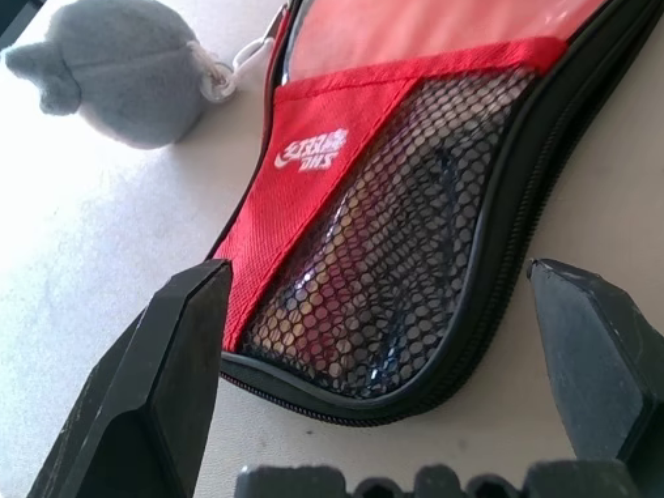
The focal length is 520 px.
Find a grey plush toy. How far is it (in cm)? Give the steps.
Location: (137, 71)
Edge pixels: (73, 113), (180, 15)
Span in the image = sqrt((180 - 73)**2 + (113 - 15)**2) = 145 px
Actual span ~ 7.9 cm
Distance from the camera = focal length * actual span / span in the image = 520 * 7.9 / 145 = 28.3 cm
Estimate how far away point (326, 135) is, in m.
0.216
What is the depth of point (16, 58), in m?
0.246
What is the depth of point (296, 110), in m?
0.238
